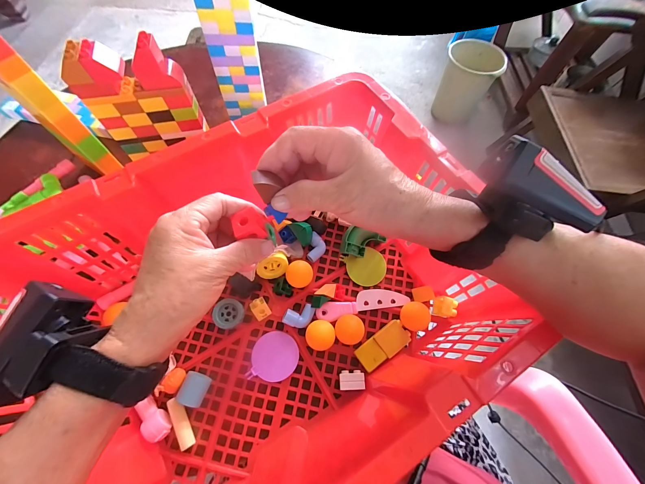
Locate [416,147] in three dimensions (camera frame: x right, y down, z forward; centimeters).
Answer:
(10.3, -10.4, 30.5)

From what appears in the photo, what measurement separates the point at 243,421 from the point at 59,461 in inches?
7.91

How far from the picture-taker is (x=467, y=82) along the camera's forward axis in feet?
3.558

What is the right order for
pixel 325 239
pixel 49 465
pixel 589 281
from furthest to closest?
pixel 325 239 > pixel 589 281 > pixel 49 465

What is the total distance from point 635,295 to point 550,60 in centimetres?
116.4

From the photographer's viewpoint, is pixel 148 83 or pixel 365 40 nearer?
pixel 148 83

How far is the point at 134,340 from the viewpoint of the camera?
16.9 cm

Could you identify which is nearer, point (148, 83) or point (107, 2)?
point (148, 83)

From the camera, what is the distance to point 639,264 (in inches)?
7.14

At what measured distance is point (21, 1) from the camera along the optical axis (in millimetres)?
1396

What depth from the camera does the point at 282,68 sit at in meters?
0.611

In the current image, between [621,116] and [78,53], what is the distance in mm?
1577

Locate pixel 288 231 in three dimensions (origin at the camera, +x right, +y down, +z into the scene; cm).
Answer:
(-4.8, -1.5, 39.6)

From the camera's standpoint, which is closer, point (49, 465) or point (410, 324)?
point (49, 465)

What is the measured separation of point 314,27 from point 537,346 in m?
1.841

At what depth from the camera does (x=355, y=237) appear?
15.83 inches

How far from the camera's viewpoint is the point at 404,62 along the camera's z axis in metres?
1.397

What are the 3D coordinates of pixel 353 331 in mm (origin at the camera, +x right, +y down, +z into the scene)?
(39, 112, 346)

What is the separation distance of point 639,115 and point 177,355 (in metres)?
1.593

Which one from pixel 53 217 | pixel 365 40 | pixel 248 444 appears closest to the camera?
pixel 53 217

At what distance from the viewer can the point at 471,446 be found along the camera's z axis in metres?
0.364

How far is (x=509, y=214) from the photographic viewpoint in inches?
6.82

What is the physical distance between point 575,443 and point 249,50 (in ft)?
2.100
